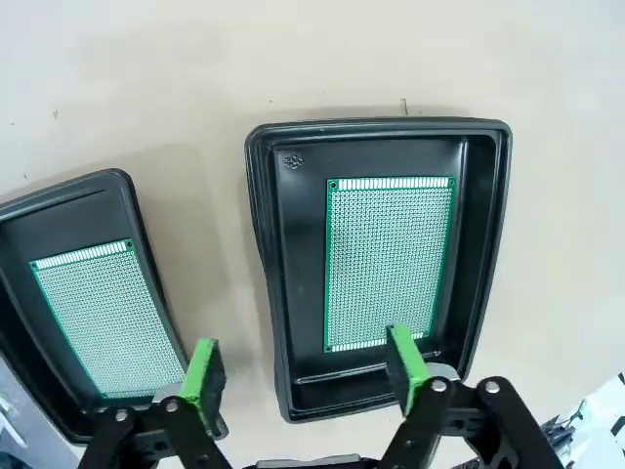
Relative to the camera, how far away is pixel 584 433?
0.738m

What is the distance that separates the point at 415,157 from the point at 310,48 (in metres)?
0.084

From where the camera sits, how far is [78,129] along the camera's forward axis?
0.149m

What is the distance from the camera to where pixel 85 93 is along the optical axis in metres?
0.143

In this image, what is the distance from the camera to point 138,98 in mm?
151

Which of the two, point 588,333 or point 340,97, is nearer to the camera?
point 340,97

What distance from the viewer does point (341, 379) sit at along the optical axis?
240mm

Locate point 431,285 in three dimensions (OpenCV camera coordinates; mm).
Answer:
(80, 31, 229)

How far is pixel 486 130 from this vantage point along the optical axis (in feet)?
0.541

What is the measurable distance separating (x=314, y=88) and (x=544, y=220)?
0.197 m

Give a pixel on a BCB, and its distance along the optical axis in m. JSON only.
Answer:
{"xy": [103, 313], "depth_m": 0.191}

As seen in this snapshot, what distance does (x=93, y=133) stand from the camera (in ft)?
0.498

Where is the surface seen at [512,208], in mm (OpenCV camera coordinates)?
(139, -21, 219)

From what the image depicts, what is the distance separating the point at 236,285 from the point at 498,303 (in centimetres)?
20.0

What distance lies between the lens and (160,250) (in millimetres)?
184

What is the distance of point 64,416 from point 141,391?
0.072 metres

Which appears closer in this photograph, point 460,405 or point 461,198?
point 460,405
